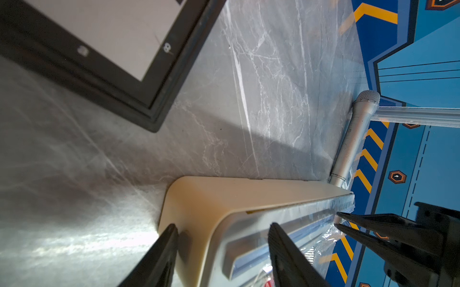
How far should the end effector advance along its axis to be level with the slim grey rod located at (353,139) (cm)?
27.9
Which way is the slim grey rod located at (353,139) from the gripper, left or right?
right
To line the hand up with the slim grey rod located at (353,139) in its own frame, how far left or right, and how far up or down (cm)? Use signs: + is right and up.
[30.5, -8.0]
